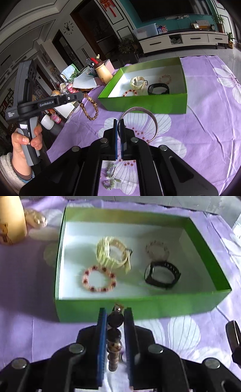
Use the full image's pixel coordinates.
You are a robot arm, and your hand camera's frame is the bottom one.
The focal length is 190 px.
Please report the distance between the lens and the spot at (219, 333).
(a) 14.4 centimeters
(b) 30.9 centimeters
b
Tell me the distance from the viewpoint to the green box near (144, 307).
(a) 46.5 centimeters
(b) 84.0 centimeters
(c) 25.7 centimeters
c
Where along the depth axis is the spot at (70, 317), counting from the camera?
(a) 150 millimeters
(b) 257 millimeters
b
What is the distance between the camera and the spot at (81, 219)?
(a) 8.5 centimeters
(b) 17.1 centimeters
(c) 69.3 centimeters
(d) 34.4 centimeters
d
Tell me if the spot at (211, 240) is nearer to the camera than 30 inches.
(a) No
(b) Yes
b
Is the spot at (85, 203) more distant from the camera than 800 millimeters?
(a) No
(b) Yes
a
